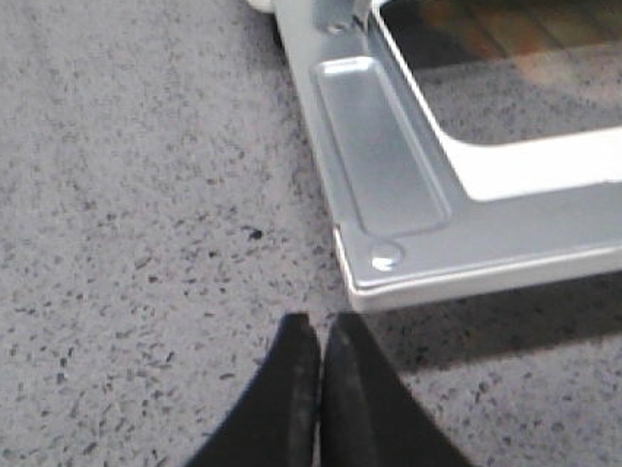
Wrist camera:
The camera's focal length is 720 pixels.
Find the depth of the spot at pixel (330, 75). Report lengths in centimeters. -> 20.3 centimeters
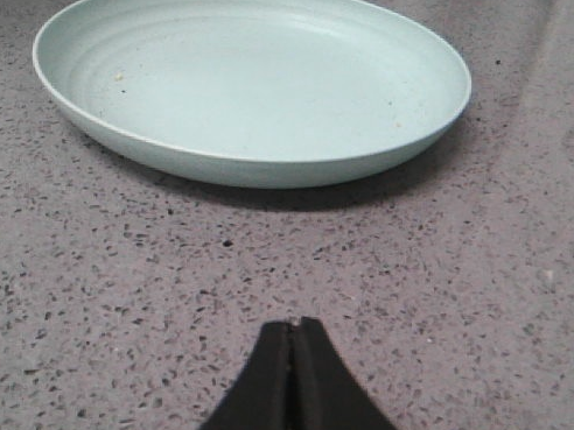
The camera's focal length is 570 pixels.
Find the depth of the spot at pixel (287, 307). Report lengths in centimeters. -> 18.2 centimeters
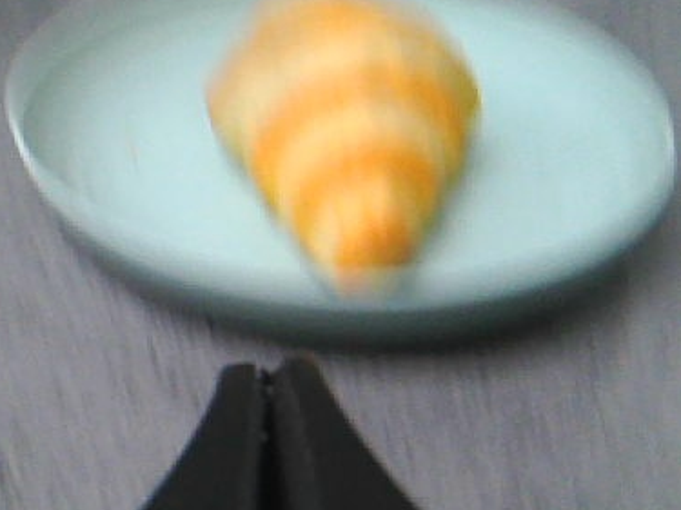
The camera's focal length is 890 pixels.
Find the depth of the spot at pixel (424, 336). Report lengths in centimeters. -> 23.5 centimeters
